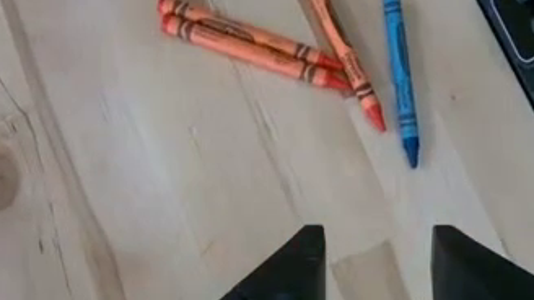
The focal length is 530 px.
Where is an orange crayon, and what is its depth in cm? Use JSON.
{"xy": [196, 33], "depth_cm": 24.8}
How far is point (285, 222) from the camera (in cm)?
23.9
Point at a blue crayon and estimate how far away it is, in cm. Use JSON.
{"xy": [391, 0], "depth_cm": 27.1}
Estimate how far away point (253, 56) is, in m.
0.251
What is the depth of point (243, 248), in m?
0.233
